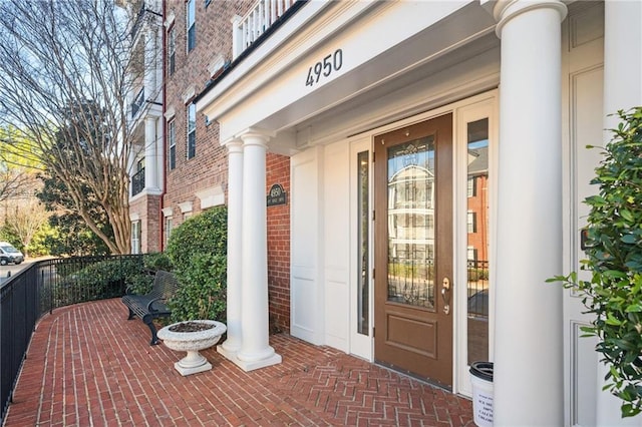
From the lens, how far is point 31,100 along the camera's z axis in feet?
32.2

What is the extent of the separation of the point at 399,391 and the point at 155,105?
1189 centimetres

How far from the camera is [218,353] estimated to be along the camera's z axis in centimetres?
505

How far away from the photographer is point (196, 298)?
5.42 meters

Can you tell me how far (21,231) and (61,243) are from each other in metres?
16.4

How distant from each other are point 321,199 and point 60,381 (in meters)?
3.93

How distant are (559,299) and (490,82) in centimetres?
222

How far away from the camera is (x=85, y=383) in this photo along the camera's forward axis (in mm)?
4062

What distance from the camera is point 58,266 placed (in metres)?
8.73

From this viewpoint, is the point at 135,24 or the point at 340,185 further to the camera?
the point at 135,24

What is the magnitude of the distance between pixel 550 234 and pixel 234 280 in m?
3.98

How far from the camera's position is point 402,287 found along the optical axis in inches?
167

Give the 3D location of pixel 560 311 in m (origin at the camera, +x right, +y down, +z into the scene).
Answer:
(1.19, 0.49, 1.76)

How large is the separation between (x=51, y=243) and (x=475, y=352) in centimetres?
1929

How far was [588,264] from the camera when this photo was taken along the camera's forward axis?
4.30 feet

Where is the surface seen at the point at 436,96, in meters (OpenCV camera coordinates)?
(1.19, -1.20, 3.63)

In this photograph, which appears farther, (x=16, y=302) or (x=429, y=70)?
(x=16, y=302)

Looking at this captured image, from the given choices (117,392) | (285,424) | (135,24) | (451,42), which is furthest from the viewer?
(135,24)

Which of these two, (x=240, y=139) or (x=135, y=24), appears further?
(x=135, y=24)

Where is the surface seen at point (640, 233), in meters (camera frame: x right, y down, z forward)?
(0.99, 0.06, 1.10)

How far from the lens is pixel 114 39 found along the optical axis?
10219 millimetres

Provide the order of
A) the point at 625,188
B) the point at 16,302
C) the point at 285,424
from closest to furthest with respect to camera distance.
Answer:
1. the point at 625,188
2. the point at 285,424
3. the point at 16,302

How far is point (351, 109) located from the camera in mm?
4633
